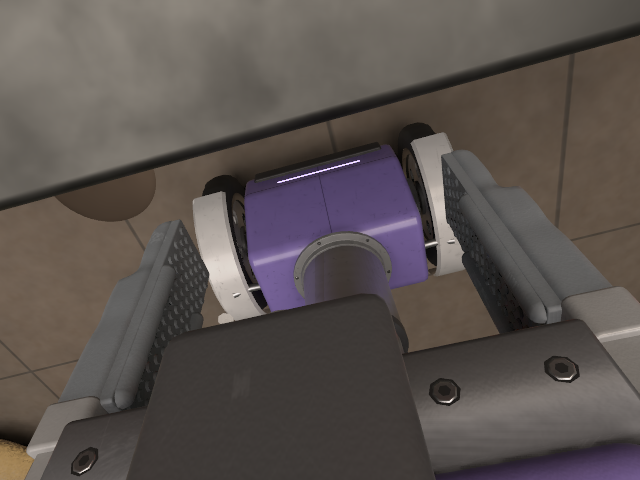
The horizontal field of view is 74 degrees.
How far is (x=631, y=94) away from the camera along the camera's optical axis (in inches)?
42.22

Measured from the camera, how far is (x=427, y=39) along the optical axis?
23.0 centimetres

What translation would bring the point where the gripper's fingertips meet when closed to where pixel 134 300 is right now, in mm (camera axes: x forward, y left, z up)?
(-38, 51, -25)

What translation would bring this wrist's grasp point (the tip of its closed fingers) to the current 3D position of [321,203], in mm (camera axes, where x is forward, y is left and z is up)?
(697, -4, 66)

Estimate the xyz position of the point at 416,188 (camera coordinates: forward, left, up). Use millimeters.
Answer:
(977, -223, 119)

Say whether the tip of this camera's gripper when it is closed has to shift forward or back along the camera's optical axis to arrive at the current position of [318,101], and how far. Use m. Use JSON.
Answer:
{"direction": "forward", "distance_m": 0.086}

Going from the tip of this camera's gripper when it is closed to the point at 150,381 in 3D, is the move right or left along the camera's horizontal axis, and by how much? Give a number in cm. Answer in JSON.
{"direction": "left", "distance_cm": 4.3}

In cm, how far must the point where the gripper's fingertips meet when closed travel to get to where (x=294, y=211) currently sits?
70.3

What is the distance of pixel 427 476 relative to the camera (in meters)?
0.037

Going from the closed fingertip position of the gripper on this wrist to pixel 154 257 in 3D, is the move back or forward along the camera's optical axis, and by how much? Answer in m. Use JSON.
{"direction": "back", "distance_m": 0.022}

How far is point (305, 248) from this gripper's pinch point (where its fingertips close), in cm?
64.5

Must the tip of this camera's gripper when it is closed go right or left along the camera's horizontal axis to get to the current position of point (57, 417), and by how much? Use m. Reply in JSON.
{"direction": "left", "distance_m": 0.055}

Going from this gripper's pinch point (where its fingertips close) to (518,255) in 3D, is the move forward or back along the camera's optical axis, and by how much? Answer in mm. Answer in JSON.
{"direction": "back", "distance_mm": 59}

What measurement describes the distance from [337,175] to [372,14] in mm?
669

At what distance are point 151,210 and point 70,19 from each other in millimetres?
994

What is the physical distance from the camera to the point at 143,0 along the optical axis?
0.684 ft

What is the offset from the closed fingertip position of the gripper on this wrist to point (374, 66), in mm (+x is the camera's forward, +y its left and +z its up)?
(77, -32, 89)

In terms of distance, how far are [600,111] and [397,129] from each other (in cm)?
53.1

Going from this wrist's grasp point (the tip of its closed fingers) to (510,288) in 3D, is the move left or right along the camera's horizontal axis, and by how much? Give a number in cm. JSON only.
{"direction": "right", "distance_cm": 4.5}

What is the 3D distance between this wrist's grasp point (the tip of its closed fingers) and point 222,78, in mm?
122
